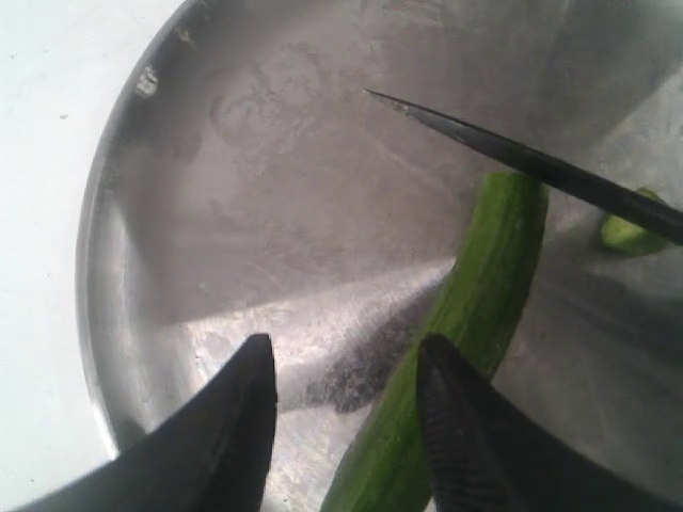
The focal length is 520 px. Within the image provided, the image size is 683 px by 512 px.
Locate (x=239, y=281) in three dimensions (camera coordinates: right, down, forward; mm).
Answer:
(-34, 17, 178)

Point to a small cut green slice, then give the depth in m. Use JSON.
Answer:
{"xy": [631, 234], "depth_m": 0.157}

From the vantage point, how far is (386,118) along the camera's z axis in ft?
0.598

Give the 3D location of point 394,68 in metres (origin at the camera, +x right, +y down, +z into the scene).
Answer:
(0.019, -0.058, 0.185)

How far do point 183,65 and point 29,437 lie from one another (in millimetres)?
137

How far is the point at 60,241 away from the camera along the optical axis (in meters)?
0.191

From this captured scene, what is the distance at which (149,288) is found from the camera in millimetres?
180

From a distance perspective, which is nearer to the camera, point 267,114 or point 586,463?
point 586,463

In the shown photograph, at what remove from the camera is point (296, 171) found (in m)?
0.182

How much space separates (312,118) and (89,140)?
8.6 centimetres

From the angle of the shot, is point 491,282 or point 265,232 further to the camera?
point 265,232

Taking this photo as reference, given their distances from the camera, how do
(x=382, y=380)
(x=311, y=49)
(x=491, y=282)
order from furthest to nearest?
(x=311, y=49), (x=382, y=380), (x=491, y=282)

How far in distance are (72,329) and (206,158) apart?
7.5cm

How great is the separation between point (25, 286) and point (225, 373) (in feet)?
0.429

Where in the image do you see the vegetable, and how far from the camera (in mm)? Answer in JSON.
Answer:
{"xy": [479, 289], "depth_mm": 147}

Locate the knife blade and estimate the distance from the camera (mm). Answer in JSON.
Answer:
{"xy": [513, 158], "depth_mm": 174}

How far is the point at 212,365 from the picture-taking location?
0.173m

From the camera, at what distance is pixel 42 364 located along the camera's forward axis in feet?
0.594

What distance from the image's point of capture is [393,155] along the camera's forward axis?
7.07 inches

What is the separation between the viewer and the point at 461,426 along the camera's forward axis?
0.269 ft
